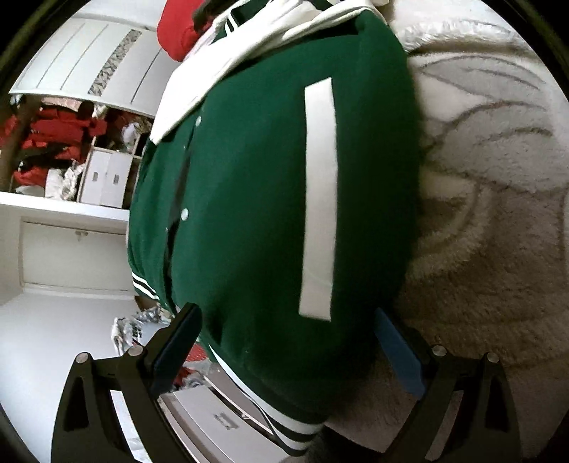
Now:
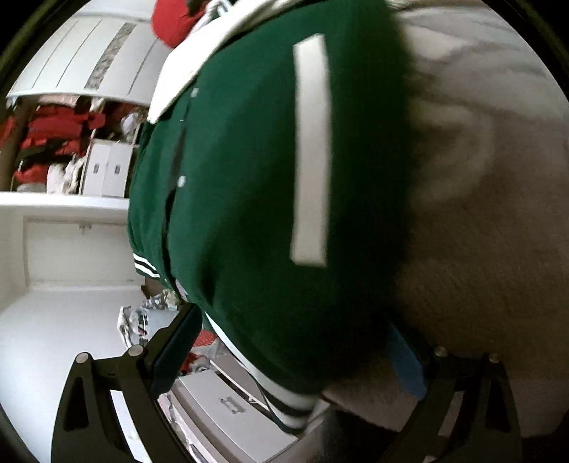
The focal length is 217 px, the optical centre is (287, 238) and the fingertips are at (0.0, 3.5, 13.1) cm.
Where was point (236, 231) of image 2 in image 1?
[244, 278]
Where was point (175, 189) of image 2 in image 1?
[178, 221]
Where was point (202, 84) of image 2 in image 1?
[206, 113]
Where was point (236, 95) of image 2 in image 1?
[242, 134]
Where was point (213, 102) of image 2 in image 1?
[218, 136]
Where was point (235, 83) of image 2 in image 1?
[240, 121]
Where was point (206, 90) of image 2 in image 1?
[210, 121]
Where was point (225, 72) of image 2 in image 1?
[231, 104]
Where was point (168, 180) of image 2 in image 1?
[170, 209]
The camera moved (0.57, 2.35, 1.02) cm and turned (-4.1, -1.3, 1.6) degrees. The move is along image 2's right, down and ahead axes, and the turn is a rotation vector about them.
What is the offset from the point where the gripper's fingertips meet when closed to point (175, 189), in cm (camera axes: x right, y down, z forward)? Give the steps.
Match in image 1: (178, 221)
Lens distortion: too large to triangulate
Estimated depth ≈ 23.6 cm
Right of the camera ≈ -13.8 cm
Down from the camera ≈ -5.9 cm
From the fingertips = (right, down, depth) - fingertips = (-13.8, -5.9, 23.6) - (0.0, 3.5, 13.1) = (-13.8, -9.4, 10.5) cm
Between the fingers? no
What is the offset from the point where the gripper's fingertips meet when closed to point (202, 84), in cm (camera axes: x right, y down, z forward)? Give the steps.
Match in image 1: (206, 113)
Lens distortion: too large to triangulate
Estimated depth ≈ 20.0 cm
Right of the camera ≈ -10.4 cm
Down from the camera ≈ -18.7 cm
From the fingertips = (right, down, depth) - fingertips = (-10.4, -18.7, 20.0) - (0.0, 3.5, 13.1) = (-10.4, -22.2, 6.9) cm
Between the fingers? no
